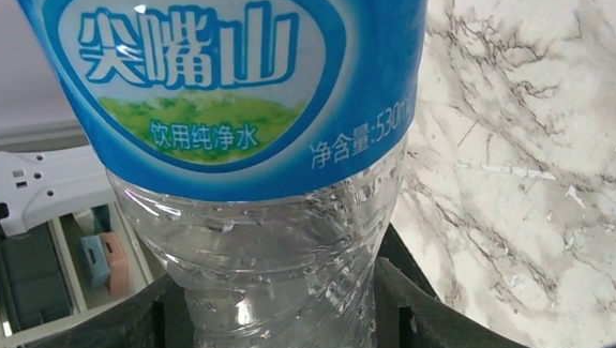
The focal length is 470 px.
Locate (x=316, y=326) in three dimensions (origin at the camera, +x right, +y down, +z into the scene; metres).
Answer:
(0.002, 0.044, 0.131)

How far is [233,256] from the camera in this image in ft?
0.357

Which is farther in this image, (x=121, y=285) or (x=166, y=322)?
(x=121, y=285)

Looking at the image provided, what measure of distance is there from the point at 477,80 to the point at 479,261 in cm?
15.9

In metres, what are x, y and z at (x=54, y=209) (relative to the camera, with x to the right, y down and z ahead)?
(-0.224, 0.031, 0.405)

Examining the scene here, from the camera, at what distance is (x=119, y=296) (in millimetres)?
2191

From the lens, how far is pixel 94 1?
65 millimetres

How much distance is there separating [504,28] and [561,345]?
0.836ft

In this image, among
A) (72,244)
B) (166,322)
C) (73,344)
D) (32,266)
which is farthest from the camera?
(72,244)

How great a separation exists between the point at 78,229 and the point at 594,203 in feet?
7.791

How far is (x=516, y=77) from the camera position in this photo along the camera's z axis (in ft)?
1.178

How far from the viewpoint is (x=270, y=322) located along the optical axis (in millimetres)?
126

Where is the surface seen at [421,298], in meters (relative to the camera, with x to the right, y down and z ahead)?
(0.026, 0.028, 0.103)

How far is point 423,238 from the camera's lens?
1.523 ft

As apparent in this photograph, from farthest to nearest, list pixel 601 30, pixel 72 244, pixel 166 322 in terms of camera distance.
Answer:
1. pixel 72 244
2. pixel 601 30
3. pixel 166 322

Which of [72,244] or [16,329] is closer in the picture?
[16,329]

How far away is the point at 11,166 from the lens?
394 mm

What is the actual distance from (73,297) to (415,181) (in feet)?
6.393

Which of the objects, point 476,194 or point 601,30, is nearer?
point 601,30

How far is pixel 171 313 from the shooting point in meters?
0.104

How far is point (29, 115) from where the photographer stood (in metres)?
0.726

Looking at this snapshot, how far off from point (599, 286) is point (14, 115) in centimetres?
78.4
